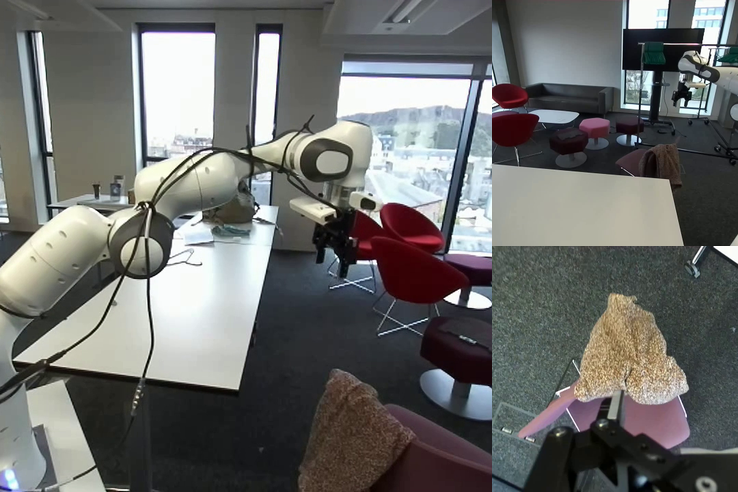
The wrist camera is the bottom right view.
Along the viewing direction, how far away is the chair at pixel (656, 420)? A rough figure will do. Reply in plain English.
I'd estimate 1.0 meters.

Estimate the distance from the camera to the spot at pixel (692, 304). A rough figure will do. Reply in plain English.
Estimated at 1.2 meters.

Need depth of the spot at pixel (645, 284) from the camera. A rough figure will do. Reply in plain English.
1.2 meters or so.

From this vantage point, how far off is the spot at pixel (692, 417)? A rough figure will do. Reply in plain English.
The spot at pixel (692, 417) sits about 1.5 meters away.

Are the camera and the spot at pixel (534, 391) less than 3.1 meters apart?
Yes

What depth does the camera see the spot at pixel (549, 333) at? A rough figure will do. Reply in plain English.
Around 1.3 meters.

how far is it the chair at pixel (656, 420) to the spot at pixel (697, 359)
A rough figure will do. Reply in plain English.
It comes to 0.6 meters.

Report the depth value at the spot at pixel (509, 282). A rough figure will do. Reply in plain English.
The camera is 1.2 meters from the spot at pixel (509, 282).

